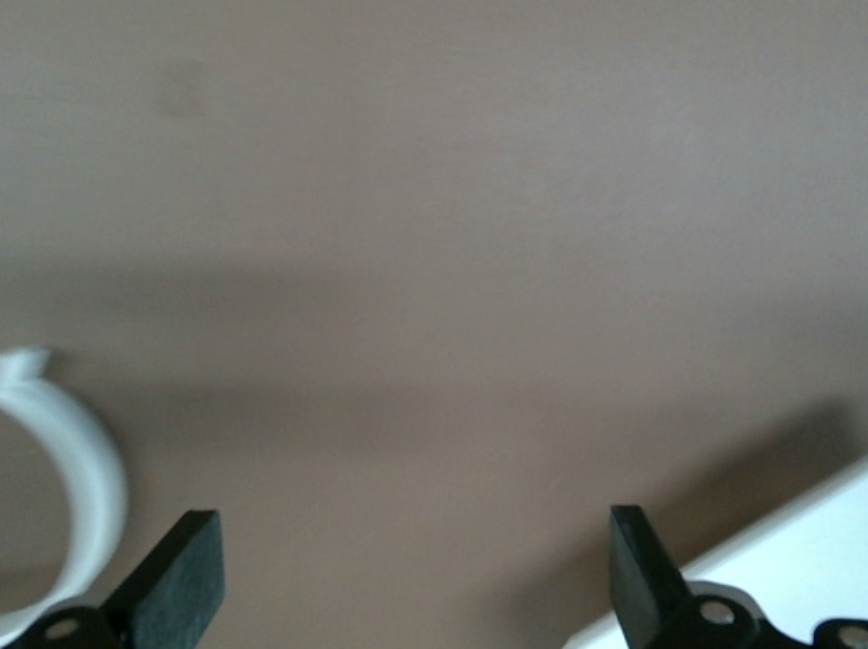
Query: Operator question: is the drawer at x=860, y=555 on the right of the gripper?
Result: yes
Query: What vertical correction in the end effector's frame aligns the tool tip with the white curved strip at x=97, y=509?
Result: Move the gripper 3.5 inches down.
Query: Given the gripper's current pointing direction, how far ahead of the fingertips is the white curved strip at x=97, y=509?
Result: That'd be 7.7 inches.
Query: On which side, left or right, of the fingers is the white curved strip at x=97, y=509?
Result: Pretty sure it's left.
